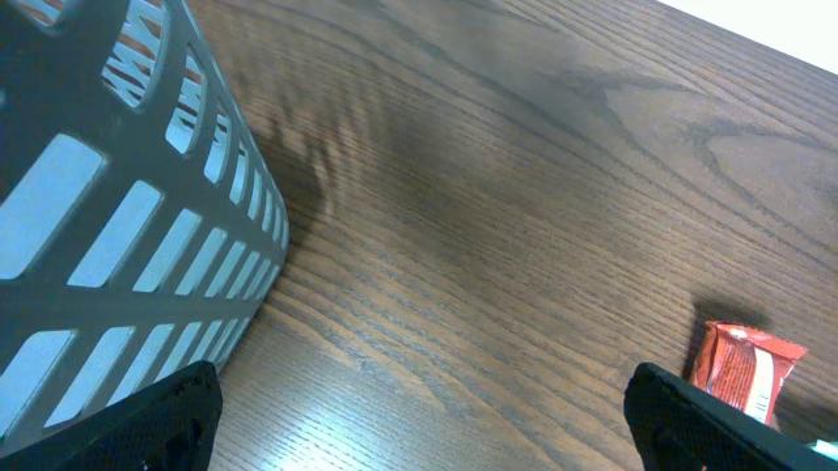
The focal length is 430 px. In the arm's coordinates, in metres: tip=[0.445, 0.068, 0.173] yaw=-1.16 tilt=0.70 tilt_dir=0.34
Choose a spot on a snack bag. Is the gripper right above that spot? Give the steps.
Snack bag: pixel (746, 360)
Going straight down, the gripper lands at: (403, 358)
Offset right in the image ≈ 0.200 m
Offset up in the image ≈ 0.001 m
Image right, in the arm's axes = (cos(yaw), sin(yaw)) = (cos(-1.16), sin(-1.16)) = (0.399, -0.917)
Image up, in the arm's axes = (-sin(yaw), cos(yaw)) = (0.917, 0.399)
Move = offset right × image right + offset up × image up = 0.200 × (0.399, -0.917) + 0.001 × (0.917, 0.399) = (0.081, -0.183) m
New position = tip + move = (0.445, 0.068) + (0.081, -0.183) = (0.526, -0.115) m
Length of the move = √(0.081² + (-0.183)²) = 0.200 m
Lined up (within 0.02 m)? 0.200 ≥ 0.02, so no
